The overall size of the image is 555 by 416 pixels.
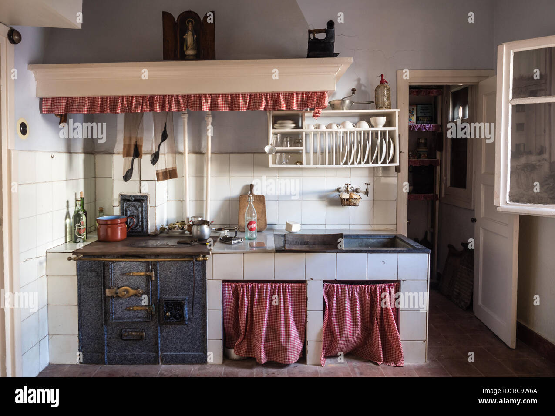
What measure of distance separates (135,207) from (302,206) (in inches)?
55.7

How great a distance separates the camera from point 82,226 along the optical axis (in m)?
3.16

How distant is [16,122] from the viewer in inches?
103

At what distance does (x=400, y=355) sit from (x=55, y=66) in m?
3.11

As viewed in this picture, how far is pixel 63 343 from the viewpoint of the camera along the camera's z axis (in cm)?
290

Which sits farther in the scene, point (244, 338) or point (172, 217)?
point (172, 217)

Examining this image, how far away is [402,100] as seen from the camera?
3.56m

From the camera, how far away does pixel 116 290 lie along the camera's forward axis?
2.84 meters

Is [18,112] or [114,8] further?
[114,8]

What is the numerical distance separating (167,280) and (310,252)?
1.01 meters

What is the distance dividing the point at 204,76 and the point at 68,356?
7.25 ft

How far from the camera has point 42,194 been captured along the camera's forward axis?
2.83 meters

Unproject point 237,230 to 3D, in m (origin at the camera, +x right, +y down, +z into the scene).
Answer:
(-0.34, 0.19, 3.49)

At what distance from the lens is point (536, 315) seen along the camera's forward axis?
312 centimetres

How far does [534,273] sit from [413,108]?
2.25 m

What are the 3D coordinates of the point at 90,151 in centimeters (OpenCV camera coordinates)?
(-160, -49, 352)

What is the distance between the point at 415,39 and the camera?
3.53 meters

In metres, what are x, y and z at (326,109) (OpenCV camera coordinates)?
(0.41, -0.84, 3.49)

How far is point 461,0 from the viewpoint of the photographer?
3.51m

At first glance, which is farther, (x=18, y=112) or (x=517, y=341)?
(x=517, y=341)

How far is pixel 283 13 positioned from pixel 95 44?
1.60 meters
